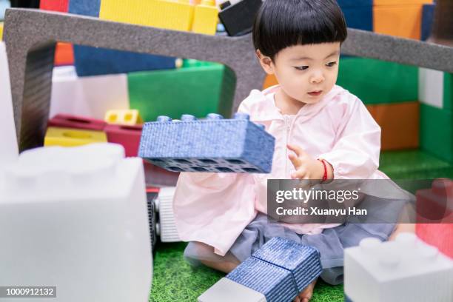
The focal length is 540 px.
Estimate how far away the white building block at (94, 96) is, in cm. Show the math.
Edges: (51, 90), (128, 95)
True size ≈ 25.7 cm
Apparent size = √((128 − 51)² + (95 − 90)²) = 77 px
Distance = focal length × true size / apparent size = 540 × 25.7 / 77 = 180.2 cm
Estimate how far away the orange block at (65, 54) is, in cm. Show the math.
Edges: (63, 42), (63, 65)
True size ≈ 8.5 cm
Apparent size = 65 − 42 = 23 px
Distance = focal length × true size / apparent size = 540 × 8.5 / 23 = 199.6 cm
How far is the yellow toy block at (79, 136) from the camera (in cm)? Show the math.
Edges: (44, 137), (107, 138)
True size ≈ 17.5 cm
Apparent size = √((107 − 44)² + (138 − 137)²) = 63 px
Distance = focal length × true size / apparent size = 540 × 17.5 / 63 = 150.0 cm
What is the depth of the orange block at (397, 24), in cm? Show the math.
Edges: (373, 21), (421, 21)
True size ≈ 13.4 cm
Apparent size = 421 − 373 = 48 px
Distance = focal length × true size / apparent size = 540 × 13.4 / 48 = 150.8 cm
